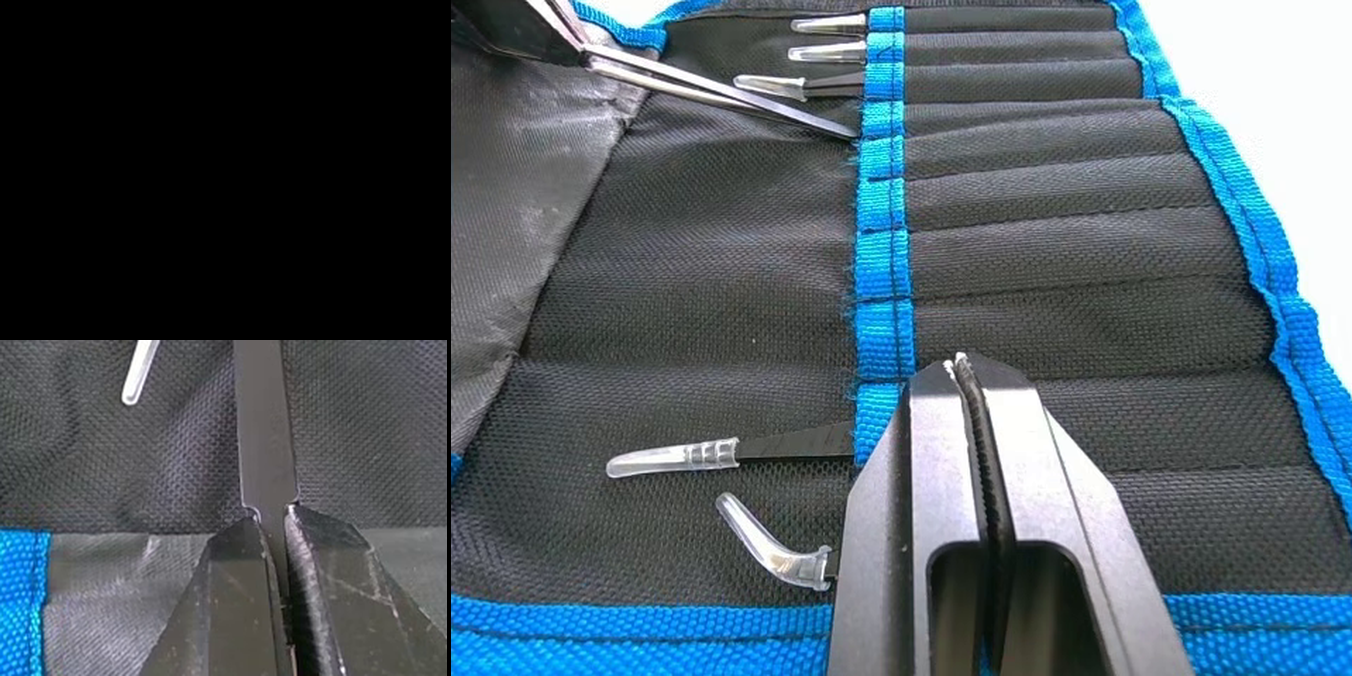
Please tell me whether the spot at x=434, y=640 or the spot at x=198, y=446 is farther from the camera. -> The spot at x=198, y=446
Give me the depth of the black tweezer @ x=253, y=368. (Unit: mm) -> 107 millimeters
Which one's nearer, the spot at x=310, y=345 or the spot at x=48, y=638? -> The spot at x=48, y=638
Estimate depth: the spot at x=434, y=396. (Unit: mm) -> 131 millimeters
